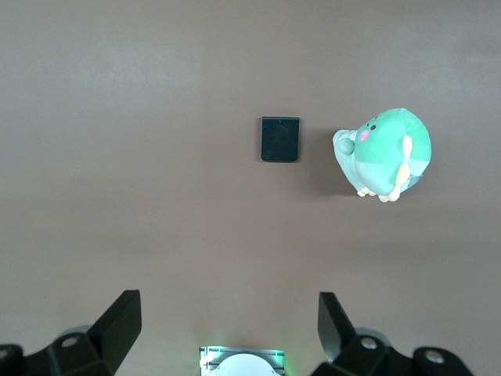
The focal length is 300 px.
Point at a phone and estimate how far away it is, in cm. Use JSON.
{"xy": [279, 139], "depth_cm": 58.9}
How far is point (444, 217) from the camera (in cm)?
60.5
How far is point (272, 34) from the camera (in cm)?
55.2
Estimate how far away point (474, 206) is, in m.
0.60
